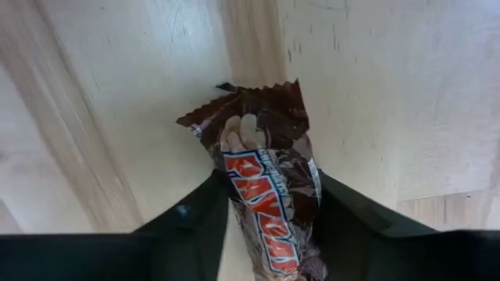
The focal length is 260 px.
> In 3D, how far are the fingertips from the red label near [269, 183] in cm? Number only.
2.7
